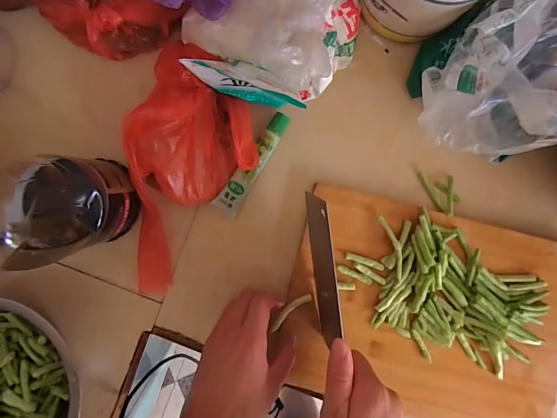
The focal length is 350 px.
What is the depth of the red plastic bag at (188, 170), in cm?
40.4
